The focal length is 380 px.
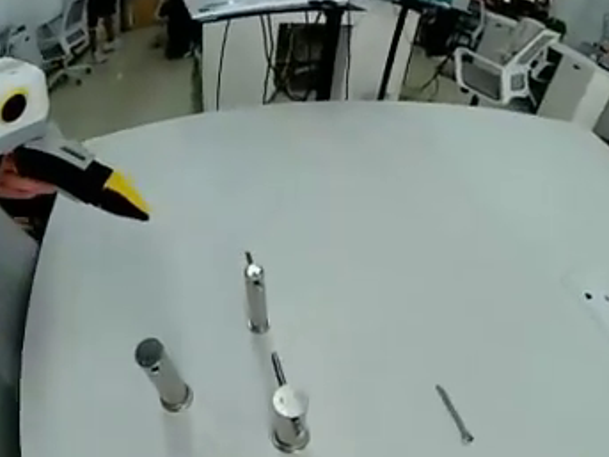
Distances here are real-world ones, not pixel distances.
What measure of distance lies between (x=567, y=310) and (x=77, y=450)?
473mm

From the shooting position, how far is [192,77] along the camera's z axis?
285.4 centimetres

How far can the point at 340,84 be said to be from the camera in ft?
7.103

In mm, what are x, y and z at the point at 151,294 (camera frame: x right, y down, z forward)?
(-138, 52, 314)

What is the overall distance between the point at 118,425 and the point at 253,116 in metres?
0.471

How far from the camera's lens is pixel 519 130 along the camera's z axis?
66.6cm

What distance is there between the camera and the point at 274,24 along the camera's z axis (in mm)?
1798

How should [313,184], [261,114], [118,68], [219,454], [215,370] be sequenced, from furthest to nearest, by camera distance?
[118,68] > [261,114] > [313,184] > [215,370] > [219,454]

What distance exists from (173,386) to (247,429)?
0.195 feet

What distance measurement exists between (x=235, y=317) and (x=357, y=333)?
0.333ft

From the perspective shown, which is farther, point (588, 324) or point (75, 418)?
point (588, 324)

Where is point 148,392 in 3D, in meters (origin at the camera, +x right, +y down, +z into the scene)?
(-0.122, 0.113, 0.246)

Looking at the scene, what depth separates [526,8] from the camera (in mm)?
4021

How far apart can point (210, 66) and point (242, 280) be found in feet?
6.405

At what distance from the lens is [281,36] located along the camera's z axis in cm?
205.1

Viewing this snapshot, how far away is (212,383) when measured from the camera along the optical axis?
0.836 feet

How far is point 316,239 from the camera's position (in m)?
0.373

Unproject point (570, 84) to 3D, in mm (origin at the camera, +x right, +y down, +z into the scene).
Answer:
(2168, -1399, 2508)

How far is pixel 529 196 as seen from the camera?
18.80 inches

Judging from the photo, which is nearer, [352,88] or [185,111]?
[352,88]

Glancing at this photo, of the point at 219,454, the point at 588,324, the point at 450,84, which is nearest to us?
the point at 219,454

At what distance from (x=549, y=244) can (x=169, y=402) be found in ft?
1.470

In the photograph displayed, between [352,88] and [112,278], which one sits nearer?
[112,278]
